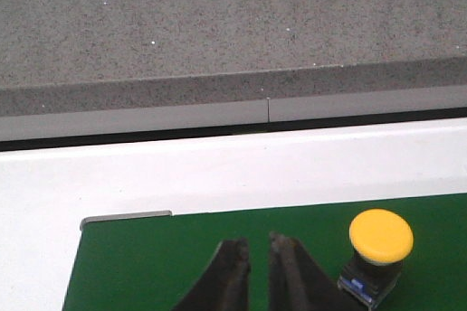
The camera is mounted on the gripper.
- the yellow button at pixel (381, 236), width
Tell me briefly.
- Something like 0.037 metres.
